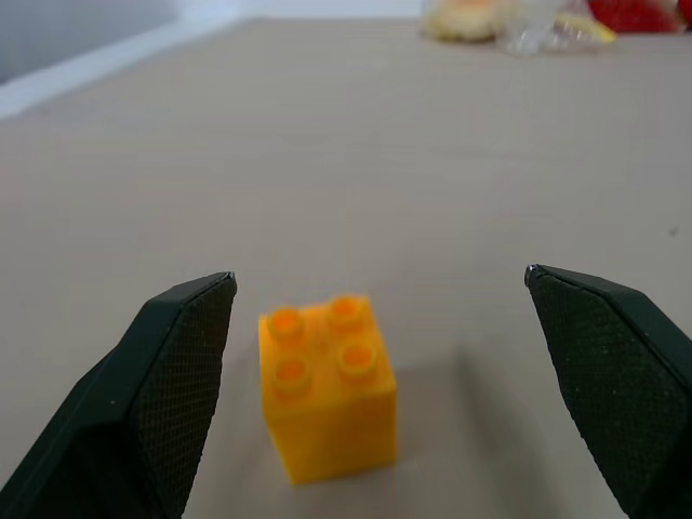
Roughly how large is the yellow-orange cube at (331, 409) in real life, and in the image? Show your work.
True span ≈ 4.8 cm
Edges: (311, 306), (345, 475)
Span in the image = √((345 − 311)² + (475 − 306)²) = 172 px
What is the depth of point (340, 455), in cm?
11.3
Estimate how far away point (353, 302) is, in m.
0.121
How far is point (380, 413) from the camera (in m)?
0.106
